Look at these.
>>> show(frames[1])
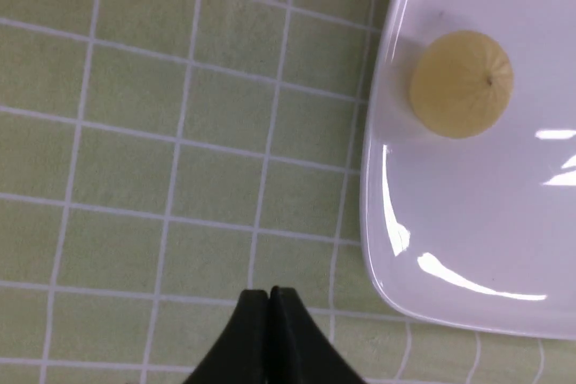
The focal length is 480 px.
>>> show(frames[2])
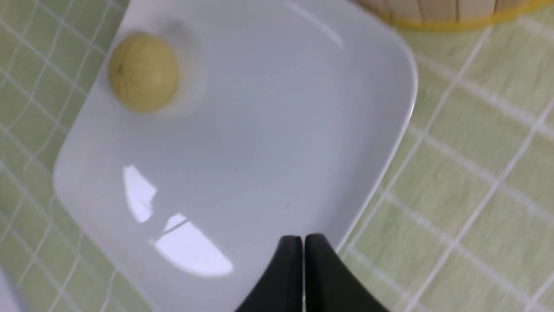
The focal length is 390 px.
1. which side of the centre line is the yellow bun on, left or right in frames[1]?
Right.
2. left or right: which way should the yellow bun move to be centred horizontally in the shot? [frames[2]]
Right.
